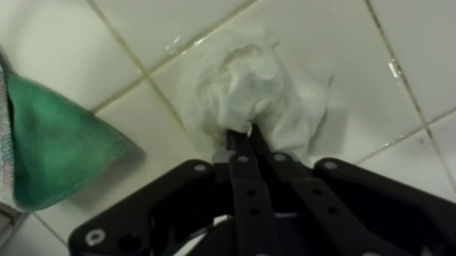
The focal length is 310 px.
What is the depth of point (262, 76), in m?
0.152
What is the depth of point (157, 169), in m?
0.182
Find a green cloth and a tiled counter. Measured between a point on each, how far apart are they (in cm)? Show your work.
Green cloth: pixel (61, 144), depth ≈ 15.4 cm
Tiled counter: pixel (365, 34), depth ≈ 15.6 cm
Offset across the image ≈ 16.1 cm
Depth offset = 15.6 − 15.4 = 0.2 cm
Straight-line distance = √(offset across the image² + depth offset²) = √(16.1² + 0.2²) = 16.1 cm
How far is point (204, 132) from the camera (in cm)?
16.6
